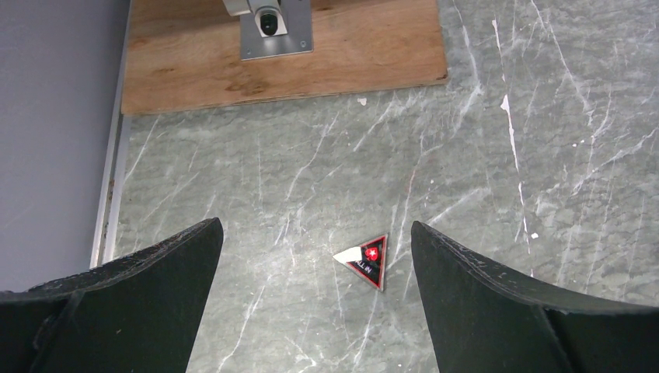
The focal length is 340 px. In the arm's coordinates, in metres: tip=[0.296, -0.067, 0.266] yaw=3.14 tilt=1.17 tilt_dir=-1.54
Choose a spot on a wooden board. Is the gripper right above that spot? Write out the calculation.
Wooden board: at (378, 46)
Going straight down, the gripper lands at: (340, 263)
Error right in the image ≈ 0.052 m
Error up in the image ≈ 0.277 m
Image right, in the arm's axes = (cos(yaw), sin(yaw)) = (cos(3.14), sin(3.14)) = (-1.000, 0.002)
Image up, in the arm's axes = (-sin(yaw), cos(yaw)) = (-0.002, -1.000)
Move = error right * image right + error up * image up = 0.052 * (-1.000, 0.002) + 0.277 * (-0.002, -1.000) = (-0.053, -0.277) m
Target = tip + move = (0.296, -0.067) + (-0.053, -0.277) = (0.243, -0.344) m
Length of the move = sqrt((-0.053)^2 + (-0.277)^2) = 0.282 m
Lined up (within 0.02 m)? 0.282 >= 0.02, so no
